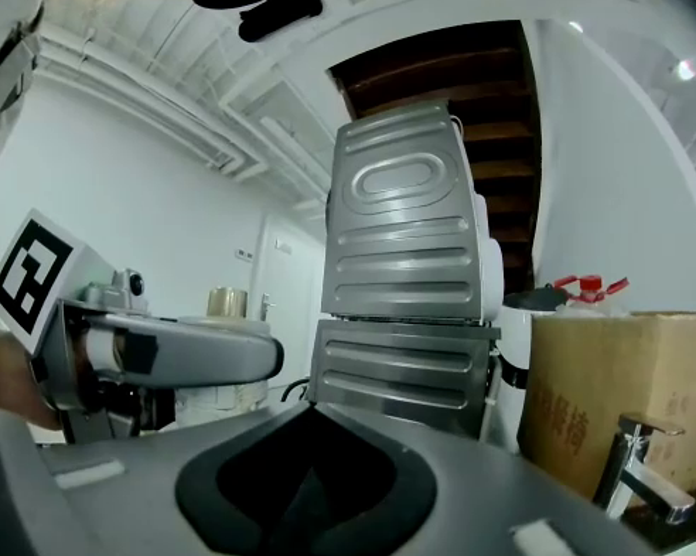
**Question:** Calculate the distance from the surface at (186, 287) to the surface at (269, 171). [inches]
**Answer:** Approximately 59.6 inches.

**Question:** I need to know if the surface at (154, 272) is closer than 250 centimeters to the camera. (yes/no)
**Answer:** Yes

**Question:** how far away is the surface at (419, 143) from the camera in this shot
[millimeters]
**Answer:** It's 666 millimeters away.

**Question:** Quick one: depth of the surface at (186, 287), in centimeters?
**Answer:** The surface at (186, 287) sits about 144.9 centimeters away.

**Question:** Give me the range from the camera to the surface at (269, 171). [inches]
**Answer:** 84.9 inches or so.

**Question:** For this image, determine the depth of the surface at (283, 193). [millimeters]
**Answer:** Close to 2456 millimeters.

